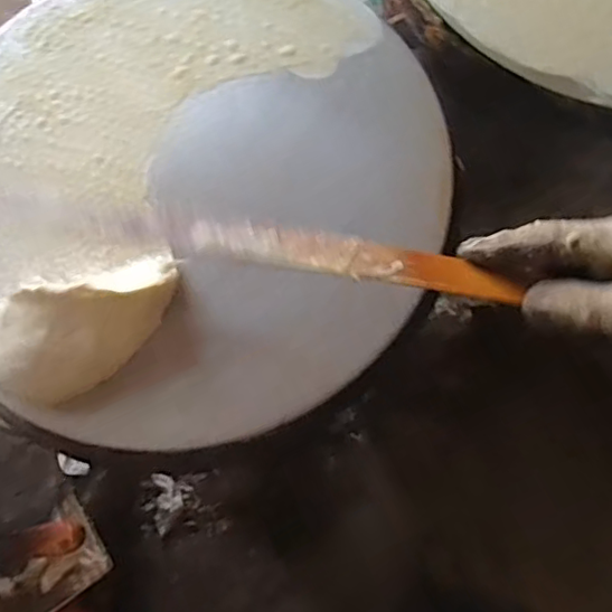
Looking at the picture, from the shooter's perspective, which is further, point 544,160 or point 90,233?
point 544,160

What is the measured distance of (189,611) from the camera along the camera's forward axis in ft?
3.91

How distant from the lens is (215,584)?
1.21 meters

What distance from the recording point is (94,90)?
48.2 cm

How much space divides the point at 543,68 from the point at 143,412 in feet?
1.31

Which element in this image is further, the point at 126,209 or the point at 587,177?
the point at 587,177

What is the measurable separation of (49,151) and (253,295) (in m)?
0.19

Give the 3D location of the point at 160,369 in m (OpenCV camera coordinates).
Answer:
(-0.095, 0.038, 0.445)

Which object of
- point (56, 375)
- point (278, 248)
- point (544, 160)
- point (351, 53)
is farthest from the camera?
point (544, 160)

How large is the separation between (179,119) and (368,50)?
0.16 meters

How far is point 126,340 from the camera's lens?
0.43 m

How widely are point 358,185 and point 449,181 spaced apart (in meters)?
0.07

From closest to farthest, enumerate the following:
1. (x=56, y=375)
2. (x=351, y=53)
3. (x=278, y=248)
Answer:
(x=278, y=248) < (x=56, y=375) < (x=351, y=53)

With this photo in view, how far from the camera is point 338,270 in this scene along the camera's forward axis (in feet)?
1.16

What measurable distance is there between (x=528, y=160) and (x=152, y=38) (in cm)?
37.1

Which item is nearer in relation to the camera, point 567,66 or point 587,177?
point 567,66

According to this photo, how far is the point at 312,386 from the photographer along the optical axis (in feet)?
1.43

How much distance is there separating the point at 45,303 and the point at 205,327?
101mm

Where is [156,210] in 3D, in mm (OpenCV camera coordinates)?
(-106, -70, 458)

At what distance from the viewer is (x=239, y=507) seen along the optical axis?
1231 millimetres

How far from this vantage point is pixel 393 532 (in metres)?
1.21

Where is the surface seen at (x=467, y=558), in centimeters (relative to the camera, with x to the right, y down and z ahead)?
(29.3, 44.1, 125.1)

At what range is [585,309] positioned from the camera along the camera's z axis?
0.34m
